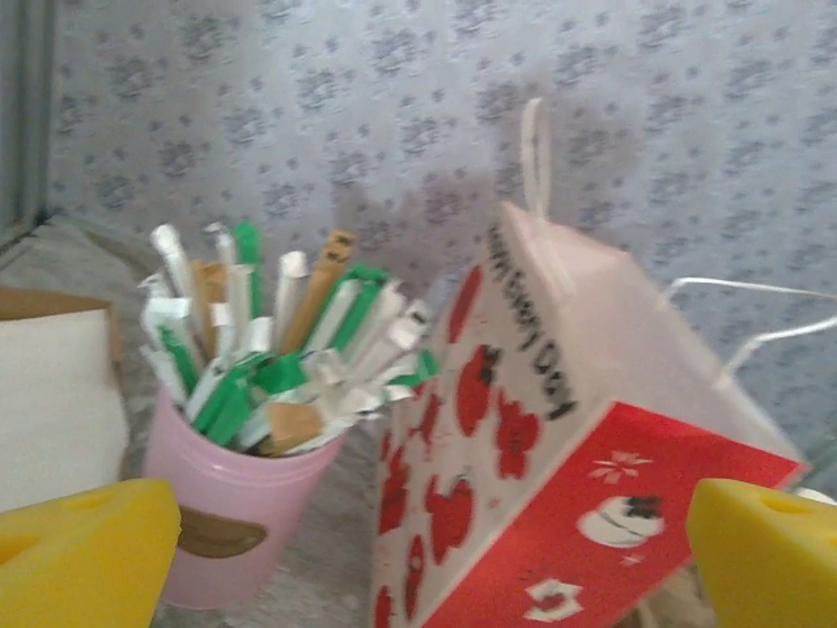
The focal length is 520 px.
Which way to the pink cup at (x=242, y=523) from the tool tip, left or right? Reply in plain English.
Going by the photo, left.
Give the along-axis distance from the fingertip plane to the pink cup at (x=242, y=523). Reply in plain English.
Around 12.7 cm to go.
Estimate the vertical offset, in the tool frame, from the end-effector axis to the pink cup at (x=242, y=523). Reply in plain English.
Approximately 14.6 cm down.
